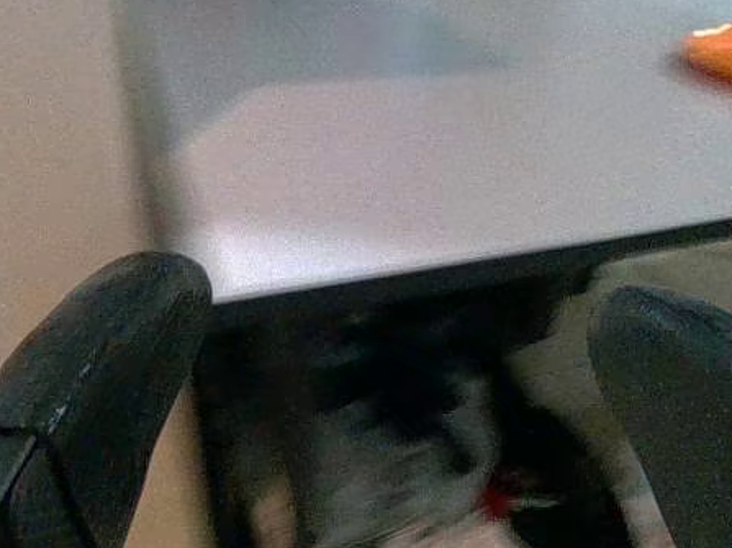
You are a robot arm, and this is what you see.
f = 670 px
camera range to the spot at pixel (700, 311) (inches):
3.3
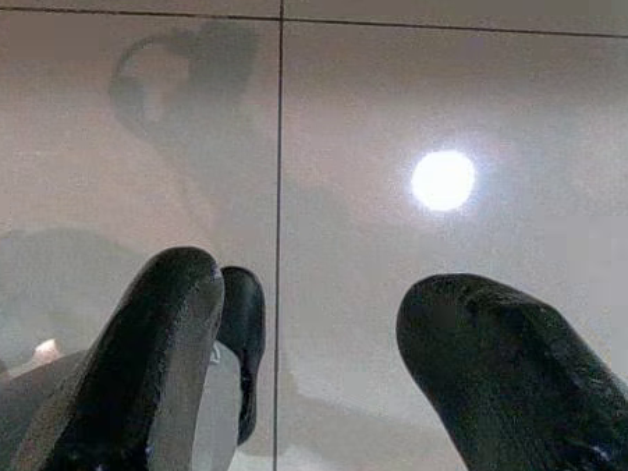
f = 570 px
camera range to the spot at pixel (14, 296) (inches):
23.4
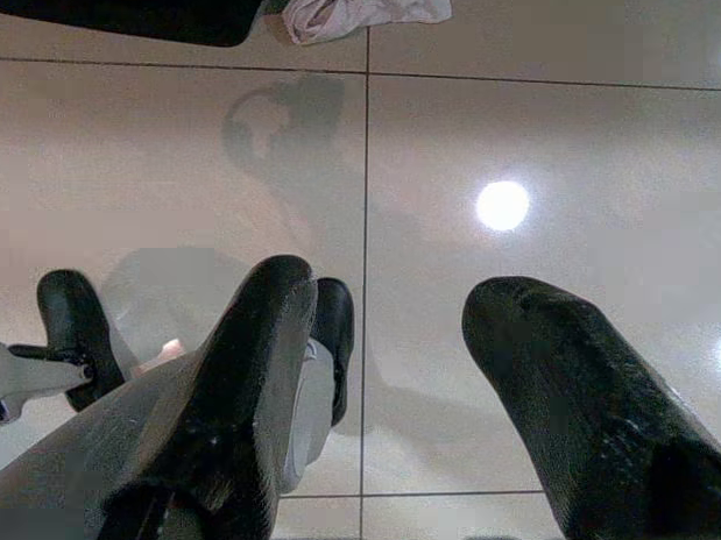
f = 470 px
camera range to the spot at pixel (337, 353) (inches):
23.7
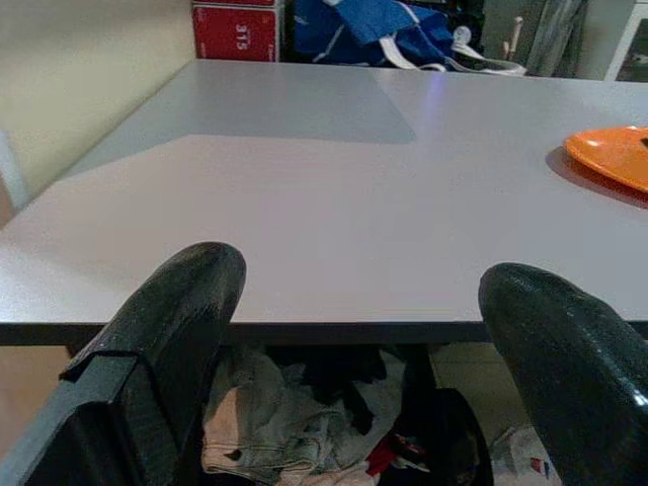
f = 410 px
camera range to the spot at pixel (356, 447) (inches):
27.7
